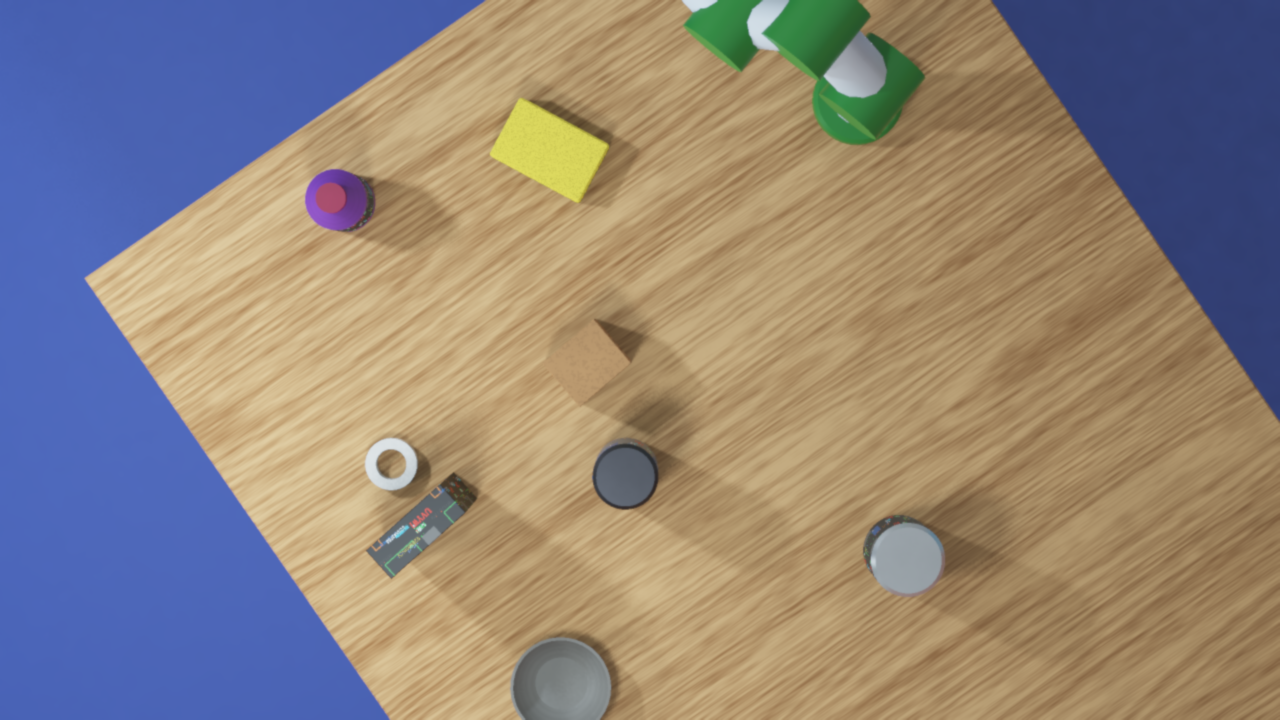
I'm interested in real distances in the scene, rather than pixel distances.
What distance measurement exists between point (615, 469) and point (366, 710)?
1.034 metres

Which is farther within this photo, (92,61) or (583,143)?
(92,61)

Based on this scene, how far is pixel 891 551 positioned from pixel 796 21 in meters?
0.562

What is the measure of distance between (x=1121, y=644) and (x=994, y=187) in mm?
492

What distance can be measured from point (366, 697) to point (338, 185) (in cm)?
112.0

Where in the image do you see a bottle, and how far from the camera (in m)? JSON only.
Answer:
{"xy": [340, 200], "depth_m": 2.683}

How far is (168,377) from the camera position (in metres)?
2.826

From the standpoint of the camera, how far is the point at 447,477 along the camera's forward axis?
2.741 metres

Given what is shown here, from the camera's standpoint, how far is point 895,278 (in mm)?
2822

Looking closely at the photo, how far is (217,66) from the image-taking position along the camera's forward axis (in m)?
3.595

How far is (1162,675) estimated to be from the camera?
2.831m

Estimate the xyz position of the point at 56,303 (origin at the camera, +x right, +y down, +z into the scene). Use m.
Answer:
(-0.771, -0.075, 3.603)

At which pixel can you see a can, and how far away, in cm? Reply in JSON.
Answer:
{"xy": [625, 474], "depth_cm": 270.5}

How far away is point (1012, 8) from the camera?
3590 millimetres

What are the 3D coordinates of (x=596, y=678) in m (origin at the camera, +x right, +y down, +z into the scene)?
(-0.045, 0.329, 2.820)

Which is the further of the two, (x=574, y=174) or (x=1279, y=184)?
(x=1279, y=184)

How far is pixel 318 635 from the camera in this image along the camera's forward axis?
3612 mm

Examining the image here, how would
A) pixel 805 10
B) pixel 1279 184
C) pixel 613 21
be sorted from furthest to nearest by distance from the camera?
1. pixel 1279 184
2. pixel 613 21
3. pixel 805 10

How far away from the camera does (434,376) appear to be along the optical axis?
2.826m
